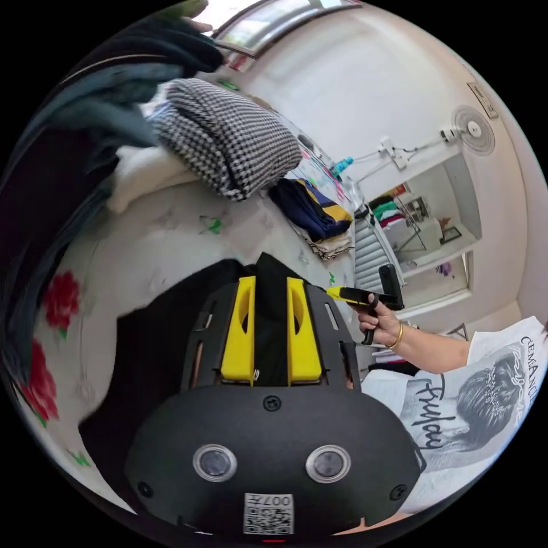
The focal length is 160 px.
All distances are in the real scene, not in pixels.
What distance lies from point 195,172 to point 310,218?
0.441 metres

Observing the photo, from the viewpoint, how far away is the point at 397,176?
1330 millimetres

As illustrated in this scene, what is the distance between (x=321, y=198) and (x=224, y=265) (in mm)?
593

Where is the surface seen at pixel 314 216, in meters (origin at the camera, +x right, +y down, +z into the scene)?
(0.154, -0.251, 0.595)

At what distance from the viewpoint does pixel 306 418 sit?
0.141ft

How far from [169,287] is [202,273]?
8.1cm

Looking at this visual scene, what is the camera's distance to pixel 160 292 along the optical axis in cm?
28.6

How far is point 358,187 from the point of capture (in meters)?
1.623

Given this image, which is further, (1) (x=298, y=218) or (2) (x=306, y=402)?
(1) (x=298, y=218)

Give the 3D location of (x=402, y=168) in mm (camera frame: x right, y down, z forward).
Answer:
(1468, -1290, 1240)

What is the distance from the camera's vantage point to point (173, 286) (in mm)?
302

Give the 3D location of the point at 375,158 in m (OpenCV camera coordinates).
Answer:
(1.139, -1.381, 1.313)

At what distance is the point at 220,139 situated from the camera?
11.08 inches

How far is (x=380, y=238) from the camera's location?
70.77 inches

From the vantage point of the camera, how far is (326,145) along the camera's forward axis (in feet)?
4.741

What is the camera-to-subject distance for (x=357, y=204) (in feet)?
5.243

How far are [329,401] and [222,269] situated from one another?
1.173ft

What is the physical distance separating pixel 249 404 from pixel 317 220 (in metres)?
0.637

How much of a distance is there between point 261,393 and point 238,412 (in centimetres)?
1.1

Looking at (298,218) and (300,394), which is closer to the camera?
(300,394)
